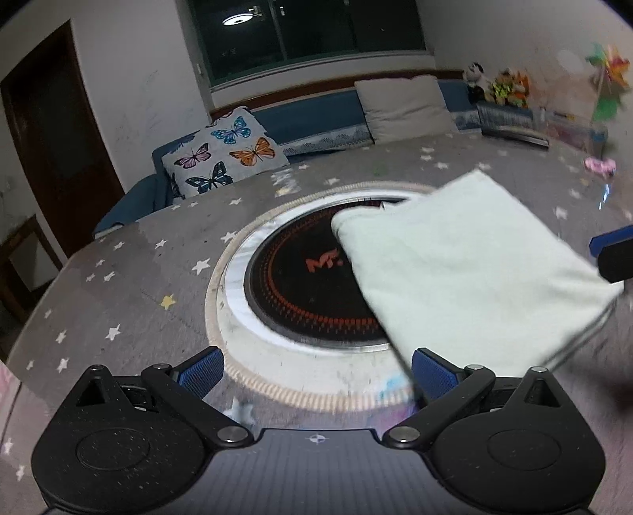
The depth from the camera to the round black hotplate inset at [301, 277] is 0.278 metres.
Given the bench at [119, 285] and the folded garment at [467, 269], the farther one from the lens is the bench.
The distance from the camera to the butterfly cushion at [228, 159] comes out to 1.443 metres.
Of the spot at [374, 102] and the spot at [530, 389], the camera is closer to the spot at [530, 389].
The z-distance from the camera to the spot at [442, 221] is 0.244 metres.
